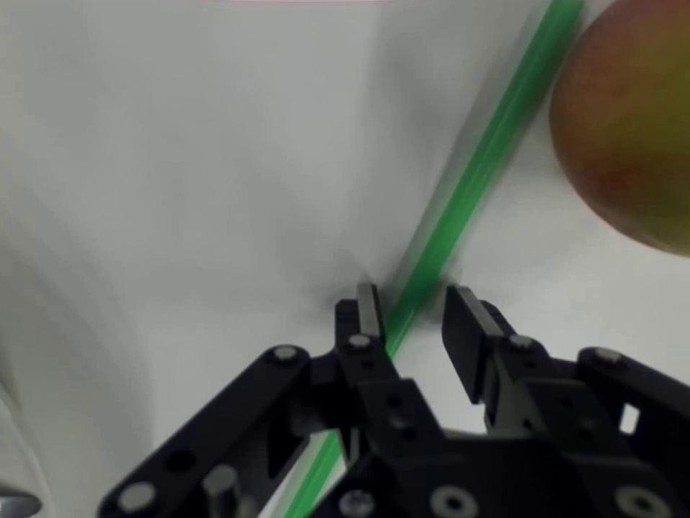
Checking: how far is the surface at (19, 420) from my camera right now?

15.1 centimetres

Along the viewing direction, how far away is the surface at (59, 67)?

13.1 centimetres

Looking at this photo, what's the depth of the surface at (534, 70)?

14.3 centimetres

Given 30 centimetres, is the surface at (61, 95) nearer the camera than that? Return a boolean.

True

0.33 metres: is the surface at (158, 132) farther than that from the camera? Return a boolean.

False

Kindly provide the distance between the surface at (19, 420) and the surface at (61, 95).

10.2 centimetres

